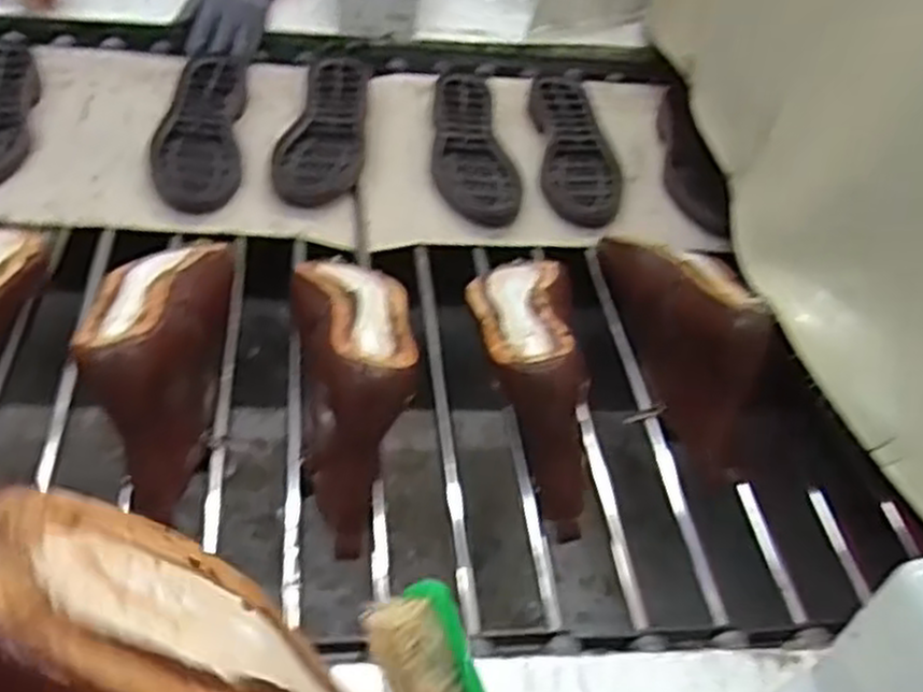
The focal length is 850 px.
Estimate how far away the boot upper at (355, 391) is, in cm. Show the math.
Edge pixels: (332, 258), (357, 558)
Physical size: about 23.1 cm
Size in pixels = sqrt((357 - 332)^2 + (558 - 258)^2) = 301 px
Depth = focal length * physical size / size in pixels = 850 * 23.1 / 301 = 65.2 cm
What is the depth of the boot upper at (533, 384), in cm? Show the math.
Edge pixels: (485, 273), (580, 537)
Physical size: about 22.5 cm
Size in pixels = sqrt((580 - 485)^2 + (537 - 273)^2) = 281 px
Depth = focal length * physical size / size in pixels = 850 * 22.5 / 281 = 68.1 cm
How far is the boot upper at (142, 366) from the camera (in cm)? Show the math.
Edge pixels: (203, 241), (149, 519)
Physical size: about 21.1 cm
Size in pixels = sqrt((203 - 149)^2 + (519 - 241)^2) = 283 px
Depth = focal length * physical size / size in pixels = 850 * 21.1 / 283 = 63.4 cm
